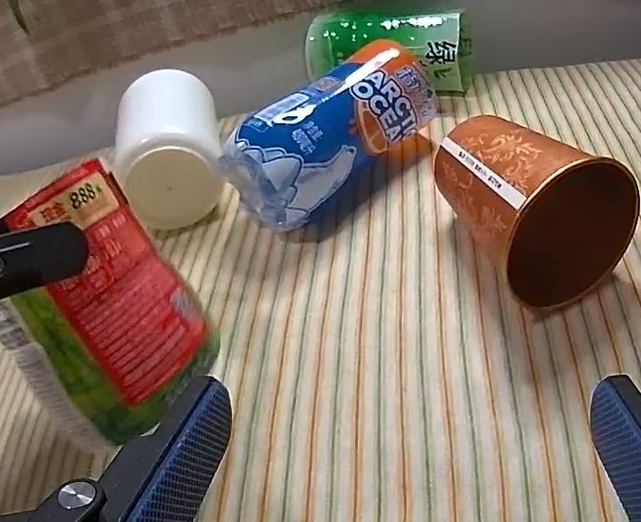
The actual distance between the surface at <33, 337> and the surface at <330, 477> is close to 4.8 inches.
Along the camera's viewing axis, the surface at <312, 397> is 9.0 inches out.
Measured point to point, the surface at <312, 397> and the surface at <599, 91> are 11.1 inches apart.
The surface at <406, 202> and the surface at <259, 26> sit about 8.3 inches from each other.
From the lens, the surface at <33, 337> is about 6.9 inches away.
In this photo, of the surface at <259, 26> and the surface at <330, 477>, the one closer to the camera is the surface at <330, 477>.
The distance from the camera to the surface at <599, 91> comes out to 13.0 inches.
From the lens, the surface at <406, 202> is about 11.9 inches away.
